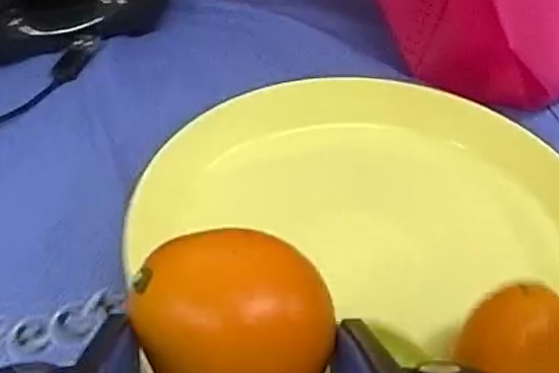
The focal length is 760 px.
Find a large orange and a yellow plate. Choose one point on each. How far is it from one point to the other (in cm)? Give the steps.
Large orange: pixel (232, 315), depth ≈ 13.5 cm
Yellow plate: pixel (417, 197), depth ≈ 30.6 cm
Offset in the image plane ≈ 7.8 cm
Depth offset = 30.6 - 13.5 = 17.1 cm
Distance = √(offset in the image plane² + depth offset²) = √(7.8² + 17.1²) = 18.8 cm
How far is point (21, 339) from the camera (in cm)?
24.8
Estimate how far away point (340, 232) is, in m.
0.290
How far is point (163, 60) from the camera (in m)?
0.376
